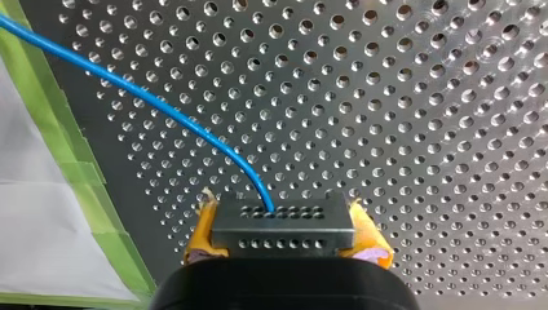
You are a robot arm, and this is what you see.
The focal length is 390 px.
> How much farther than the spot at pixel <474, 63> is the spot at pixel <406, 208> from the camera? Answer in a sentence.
Taking the spot at pixel <474, 63> as the reference, the spot at pixel <406, 208> is farther away by 81 mm.
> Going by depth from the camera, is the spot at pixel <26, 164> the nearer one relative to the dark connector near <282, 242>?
nope
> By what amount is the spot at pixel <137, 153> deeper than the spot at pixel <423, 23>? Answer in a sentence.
With the spot at pixel <423, 23> set to zero depth, the spot at pixel <137, 153> sits at 103 mm.
